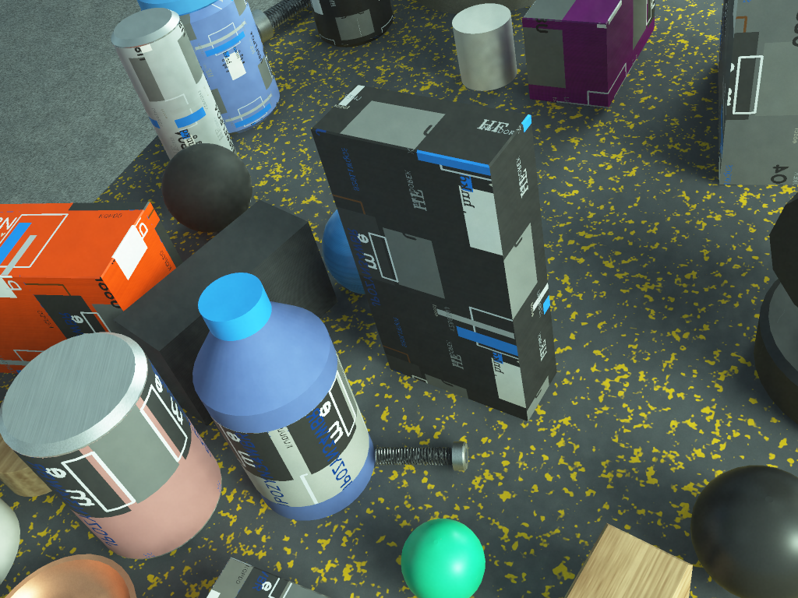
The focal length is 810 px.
Checking: how far is the ball @ (443,560) from the can @ (112,444)?
A) 32 centimetres
B) 16 centimetres
C) 8 centimetres
-> B
Does the cylinder @ (485,47) or the spot at (763,151) sit farther from the camera?
A) the spot at (763,151)
B) the cylinder @ (485,47)
-> B
Check whether the box @ (584,47) lies at a greater depth than the can @ (112,444).
A) Yes
B) No
-> A
I need to know which is nearer the camera, the spot at (178,388) or the spot at (370,230).
A) the spot at (178,388)
B) the spot at (370,230)
-> B
Measure how far the spot at (178,388) and the box @ (584,47) are from each other.
A) 66 centimetres
B) 38 centimetres
-> B
Which object, the spot at (79,334) or the ball @ (443,560), has more distance to the camera?
A) the spot at (79,334)
B) the ball @ (443,560)
-> A
What's the camera depth reading for the spot at (699,558)?
A) 35 centimetres
B) 18 centimetres
-> A
